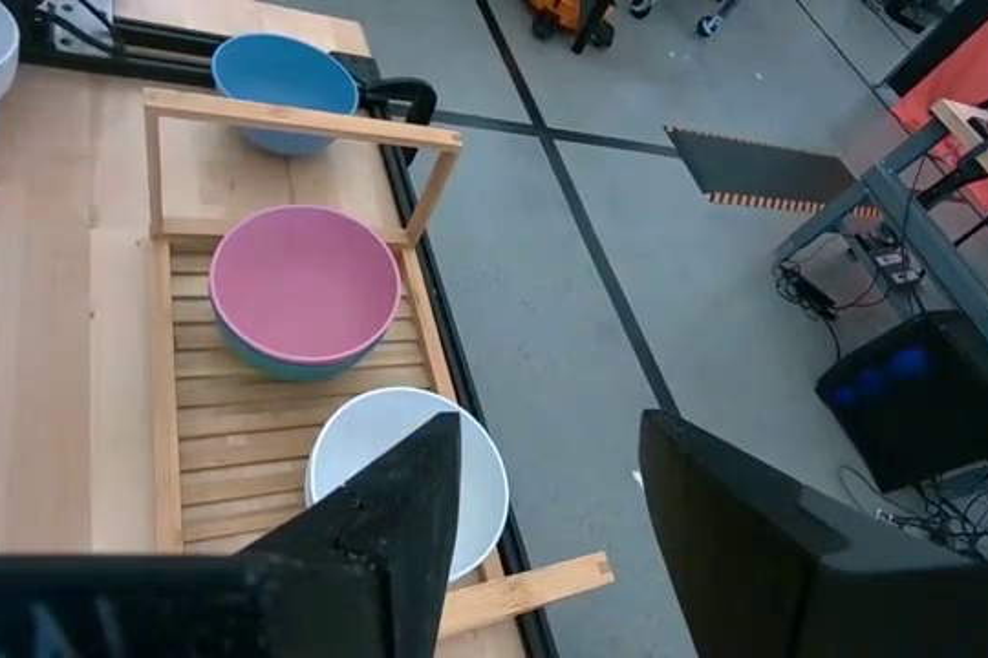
> Work out which of the blue bowl seen at (271, 70) and the pink bowl seen at (302, 275) is closer to the camera.
The pink bowl is nearer the lens.
> How broad is the pink bowl seen at (302, 275), in mm?
Something like 149 mm.
> Camera-to-top white bowl seen at (385, 413) range, in mm?
The camera is 458 mm from the top white bowl seen at (385, 413).
